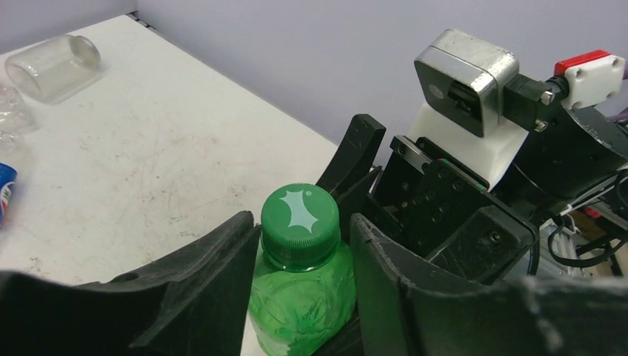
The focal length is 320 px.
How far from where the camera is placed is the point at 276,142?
0.674 metres

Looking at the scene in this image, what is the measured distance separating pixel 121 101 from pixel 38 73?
132mm

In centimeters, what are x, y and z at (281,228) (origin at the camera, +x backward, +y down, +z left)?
(-11.5, 1.6, 1.1)

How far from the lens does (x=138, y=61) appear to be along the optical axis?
666 mm

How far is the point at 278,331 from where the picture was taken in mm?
129

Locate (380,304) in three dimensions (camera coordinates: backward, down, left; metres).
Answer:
(-0.078, 0.030, -0.017)

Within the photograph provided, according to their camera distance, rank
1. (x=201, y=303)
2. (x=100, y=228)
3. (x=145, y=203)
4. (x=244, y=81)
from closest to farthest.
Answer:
1. (x=201, y=303)
2. (x=100, y=228)
3. (x=145, y=203)
4. (x=244, y=81)

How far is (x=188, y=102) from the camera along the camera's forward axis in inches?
25.52

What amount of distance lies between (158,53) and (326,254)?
745 mm

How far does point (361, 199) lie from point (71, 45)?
0.645 meters

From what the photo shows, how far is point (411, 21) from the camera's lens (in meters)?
0.575

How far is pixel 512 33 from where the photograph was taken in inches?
21.17

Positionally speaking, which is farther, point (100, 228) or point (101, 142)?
point (101, 142)

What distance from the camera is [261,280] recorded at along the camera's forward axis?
0.128 m

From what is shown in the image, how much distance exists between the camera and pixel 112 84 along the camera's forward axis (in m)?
0.604

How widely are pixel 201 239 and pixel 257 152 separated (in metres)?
0.541

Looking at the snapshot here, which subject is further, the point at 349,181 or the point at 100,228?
the point at 100,228
